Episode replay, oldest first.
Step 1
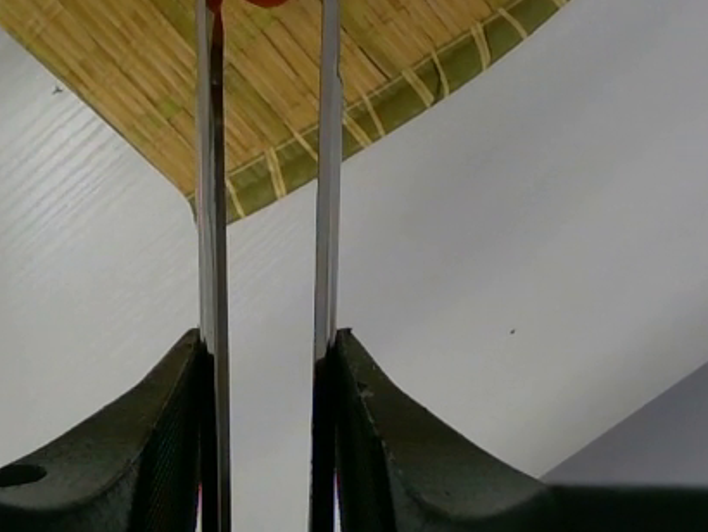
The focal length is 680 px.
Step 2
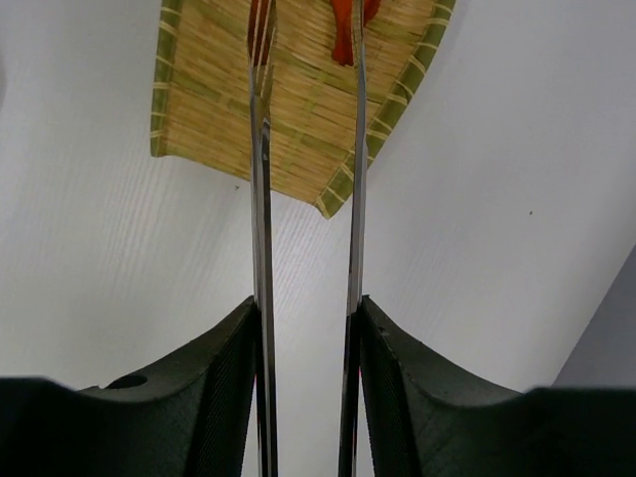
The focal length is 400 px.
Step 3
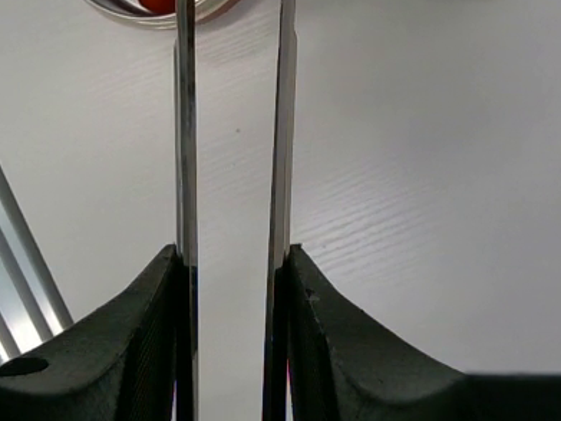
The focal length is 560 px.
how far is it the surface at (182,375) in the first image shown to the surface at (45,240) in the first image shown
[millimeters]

177 mm

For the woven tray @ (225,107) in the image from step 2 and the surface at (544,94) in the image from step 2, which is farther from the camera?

The surface at (544,94) in the image from step 2

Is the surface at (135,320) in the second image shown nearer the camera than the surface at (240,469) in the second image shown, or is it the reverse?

The surface at (240,469) in the second image shown

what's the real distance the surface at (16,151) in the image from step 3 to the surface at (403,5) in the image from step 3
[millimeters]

254 mm

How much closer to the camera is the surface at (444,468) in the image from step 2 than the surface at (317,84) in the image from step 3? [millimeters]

271 mm

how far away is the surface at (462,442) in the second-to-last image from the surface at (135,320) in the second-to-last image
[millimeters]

303 mm

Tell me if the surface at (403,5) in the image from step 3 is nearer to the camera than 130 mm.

No

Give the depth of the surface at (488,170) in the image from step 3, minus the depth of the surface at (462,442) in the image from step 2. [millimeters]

283 mm

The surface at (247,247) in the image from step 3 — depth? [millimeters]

355 mm

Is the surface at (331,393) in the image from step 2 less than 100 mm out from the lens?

No

